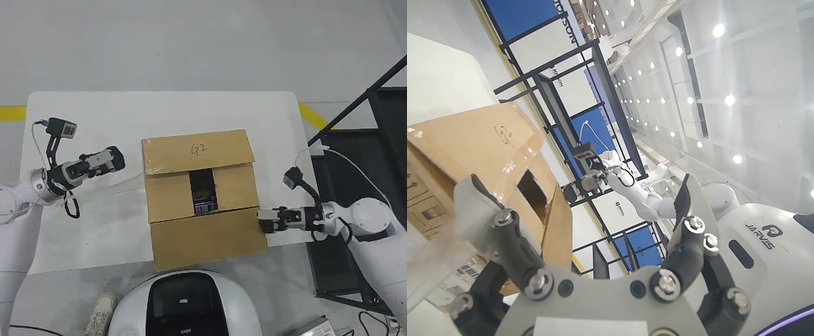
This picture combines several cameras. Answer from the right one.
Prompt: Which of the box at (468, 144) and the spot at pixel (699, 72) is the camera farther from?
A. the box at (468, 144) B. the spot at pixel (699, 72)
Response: B. the spot at pixel (699, 72)

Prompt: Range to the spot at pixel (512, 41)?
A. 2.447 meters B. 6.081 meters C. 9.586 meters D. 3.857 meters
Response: A. 2.447 meters

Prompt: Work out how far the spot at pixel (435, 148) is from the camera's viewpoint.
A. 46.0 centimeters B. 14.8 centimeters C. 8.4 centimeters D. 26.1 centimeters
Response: B. 14.8 centimeters

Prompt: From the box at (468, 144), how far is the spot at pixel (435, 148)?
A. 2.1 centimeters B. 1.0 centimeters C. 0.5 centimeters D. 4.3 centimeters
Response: D. 4.3 centimeters

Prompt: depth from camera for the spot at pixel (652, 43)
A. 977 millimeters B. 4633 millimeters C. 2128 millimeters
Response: B. 4633 millimeters

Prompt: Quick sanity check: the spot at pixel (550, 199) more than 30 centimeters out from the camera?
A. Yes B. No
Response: A. Yes

